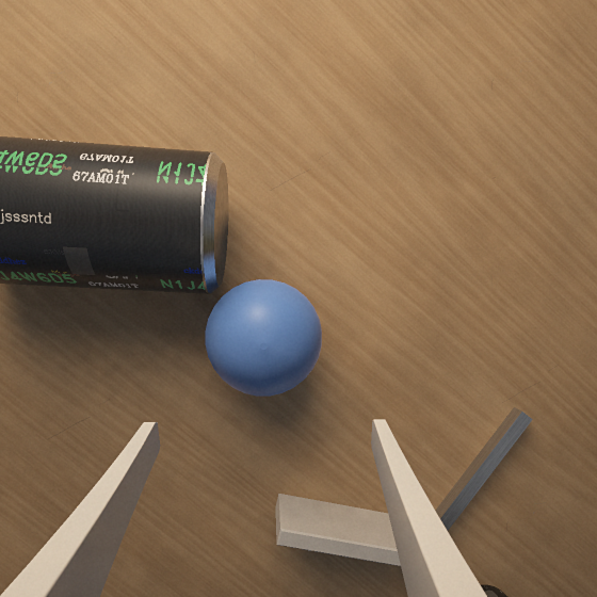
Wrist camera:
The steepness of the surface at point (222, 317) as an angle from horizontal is 52 deg.
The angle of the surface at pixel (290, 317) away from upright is 54 deg.
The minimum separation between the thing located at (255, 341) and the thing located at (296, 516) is 6.6cm.
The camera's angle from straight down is 5 deg.
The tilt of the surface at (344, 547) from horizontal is 2 deg.
